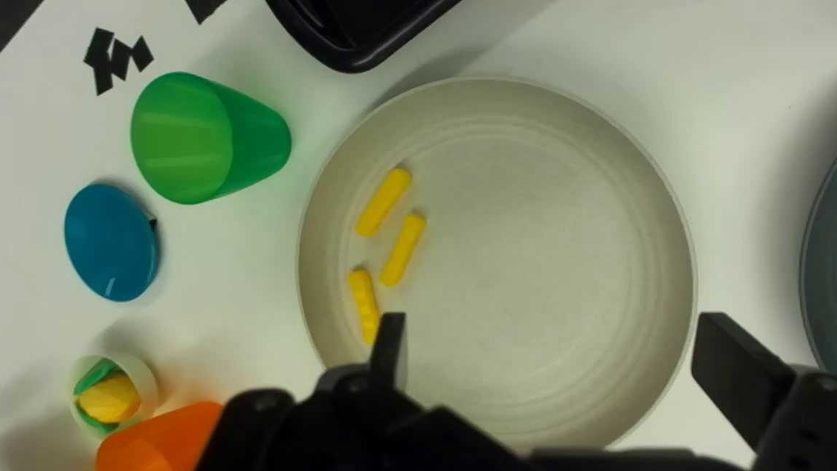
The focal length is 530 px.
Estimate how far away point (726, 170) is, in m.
0.302
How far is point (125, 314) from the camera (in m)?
0.461
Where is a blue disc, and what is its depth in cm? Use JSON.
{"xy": [111, 244], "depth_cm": 44.0}
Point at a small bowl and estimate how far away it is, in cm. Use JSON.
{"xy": [149, 385], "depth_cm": 43.7}
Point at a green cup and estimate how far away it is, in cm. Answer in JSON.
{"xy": [258, 146], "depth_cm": 33.5}
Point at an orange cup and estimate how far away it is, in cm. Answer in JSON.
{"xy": [149, 464], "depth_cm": 38.6}
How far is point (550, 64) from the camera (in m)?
0.320
